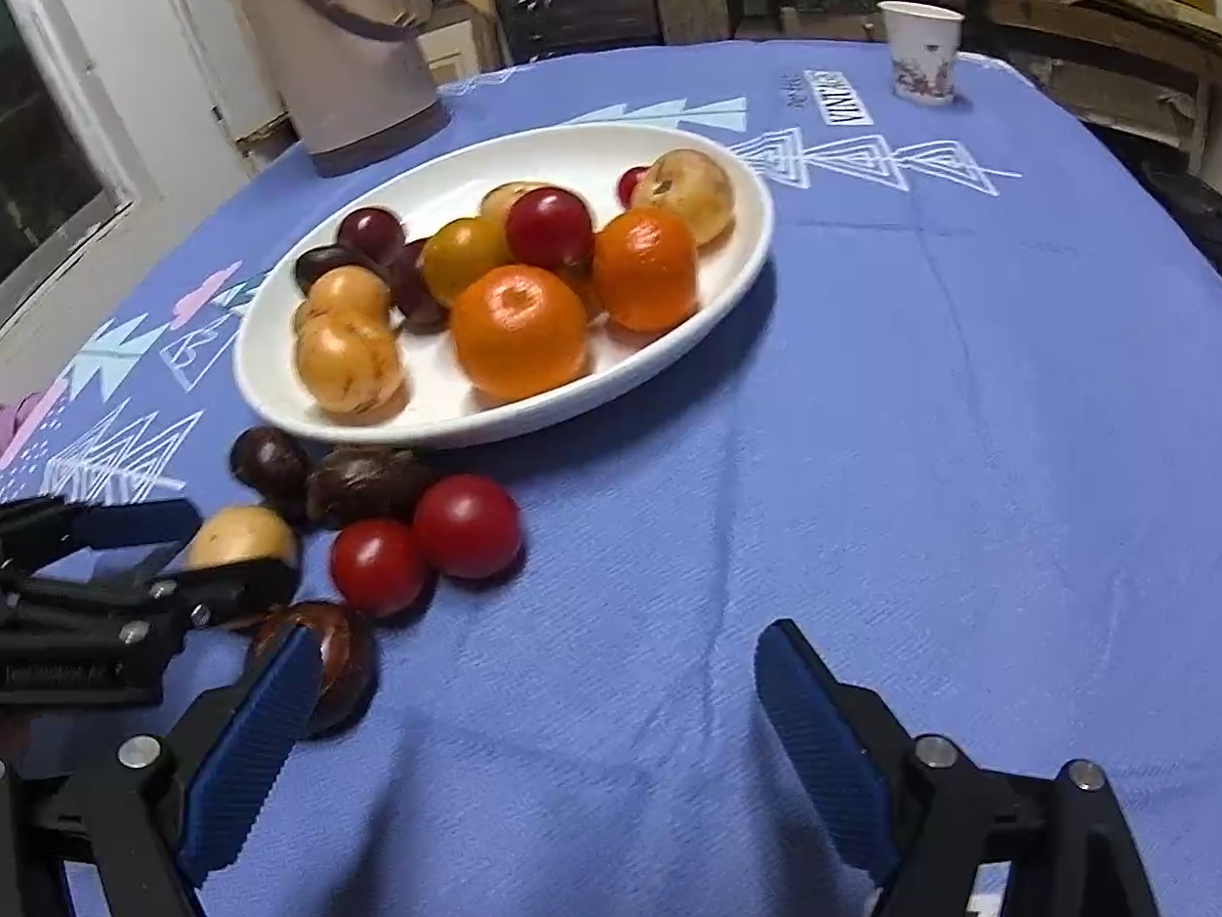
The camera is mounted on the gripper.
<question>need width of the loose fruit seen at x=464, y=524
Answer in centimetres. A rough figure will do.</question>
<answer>That'd be about 3 cm.</answer>
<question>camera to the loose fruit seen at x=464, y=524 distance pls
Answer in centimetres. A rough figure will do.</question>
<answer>17 cm from the camera.</answer>
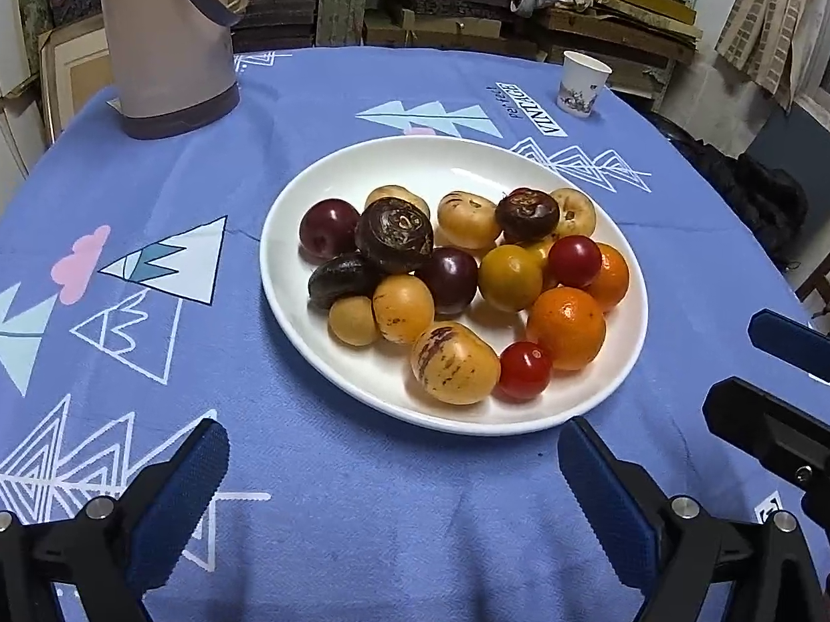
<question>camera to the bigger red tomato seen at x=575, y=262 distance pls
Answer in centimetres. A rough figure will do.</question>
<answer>22 cm from the camera.</answer>
